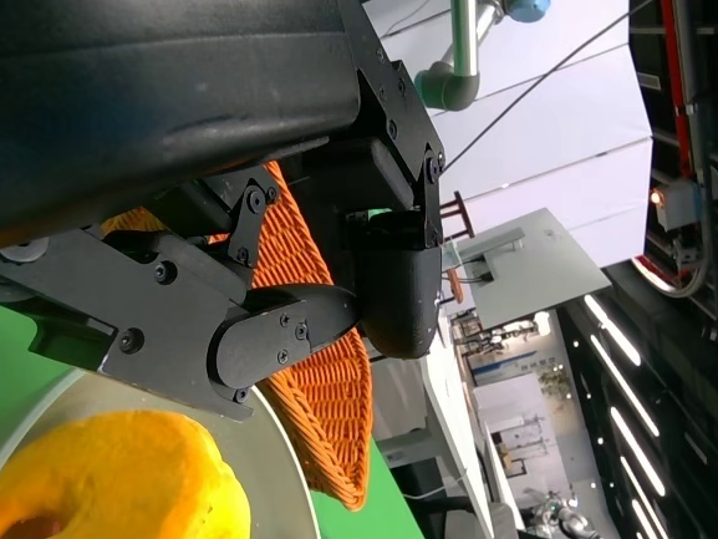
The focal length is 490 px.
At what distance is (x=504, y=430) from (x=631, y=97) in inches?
175.75

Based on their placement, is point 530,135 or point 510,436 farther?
point 510,436

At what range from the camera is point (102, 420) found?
0.601 ft

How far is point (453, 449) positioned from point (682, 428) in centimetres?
525.8

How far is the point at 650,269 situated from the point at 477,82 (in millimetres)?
4455

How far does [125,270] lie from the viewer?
0.092 m

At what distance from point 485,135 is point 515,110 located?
0.150 meters

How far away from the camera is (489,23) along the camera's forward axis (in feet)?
4.977

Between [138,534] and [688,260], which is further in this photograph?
[688,260]

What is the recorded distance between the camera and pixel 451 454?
3.917ft

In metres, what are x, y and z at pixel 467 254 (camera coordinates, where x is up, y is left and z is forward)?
(0.049, -0.354, 1.595)

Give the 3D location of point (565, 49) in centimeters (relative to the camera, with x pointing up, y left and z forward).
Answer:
(85.0, -79.7, 183.8)

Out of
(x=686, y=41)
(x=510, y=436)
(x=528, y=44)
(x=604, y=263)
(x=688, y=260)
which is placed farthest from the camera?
(x=510, y=436)

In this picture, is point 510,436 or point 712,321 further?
point 510,436

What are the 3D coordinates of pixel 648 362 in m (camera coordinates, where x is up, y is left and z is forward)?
(-1.002, -3.111, 5.158)

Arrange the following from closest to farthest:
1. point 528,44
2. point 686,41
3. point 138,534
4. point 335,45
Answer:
point 335,45 < point 138,534 < point 528,44 < point 686,41

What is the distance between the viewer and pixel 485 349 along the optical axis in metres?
5.480

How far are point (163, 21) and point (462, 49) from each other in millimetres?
1430

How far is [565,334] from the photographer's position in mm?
5331

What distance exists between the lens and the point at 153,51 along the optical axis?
0.210 feet

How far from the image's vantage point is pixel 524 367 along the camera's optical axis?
544.9 cm

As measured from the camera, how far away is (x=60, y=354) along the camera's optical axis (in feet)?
0.306

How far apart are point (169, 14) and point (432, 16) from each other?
6.289 ft
